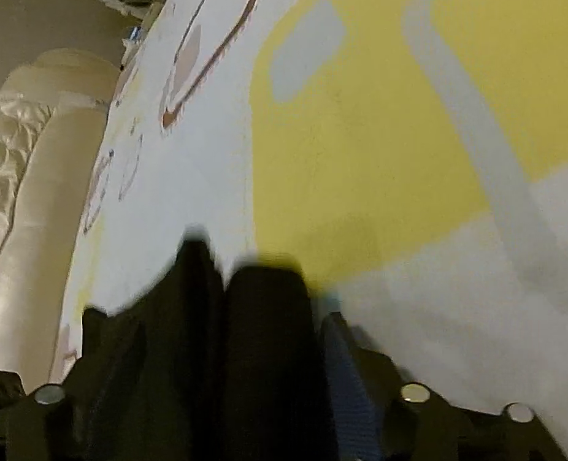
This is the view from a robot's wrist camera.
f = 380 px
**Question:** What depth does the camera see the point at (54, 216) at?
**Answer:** 43.1 in

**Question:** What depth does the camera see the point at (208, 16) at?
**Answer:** 17.3 in

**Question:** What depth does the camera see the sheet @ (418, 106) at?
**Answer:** 4.8 in

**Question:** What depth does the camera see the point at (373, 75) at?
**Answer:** 5.8 in

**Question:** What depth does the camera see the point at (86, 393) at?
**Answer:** 2.7 in

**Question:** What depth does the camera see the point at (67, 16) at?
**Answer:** 73.3 in

